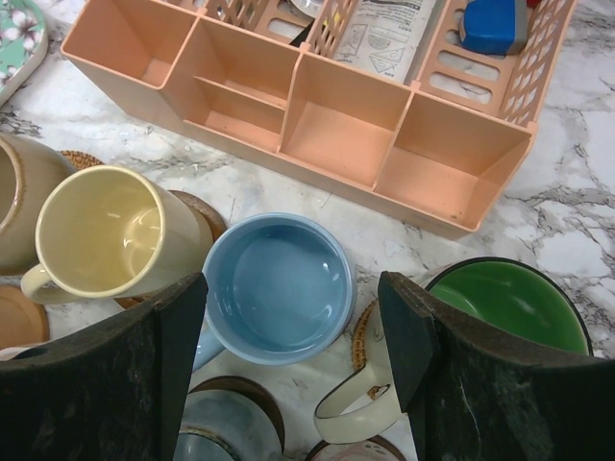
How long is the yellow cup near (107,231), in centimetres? 11.6 cm.
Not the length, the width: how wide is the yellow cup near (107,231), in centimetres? 7.7 cm.
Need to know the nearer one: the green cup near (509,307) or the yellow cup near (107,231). The green cup.
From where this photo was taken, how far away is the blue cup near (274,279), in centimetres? 30.5 cm.
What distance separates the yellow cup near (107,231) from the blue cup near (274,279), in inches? 5.2 in.
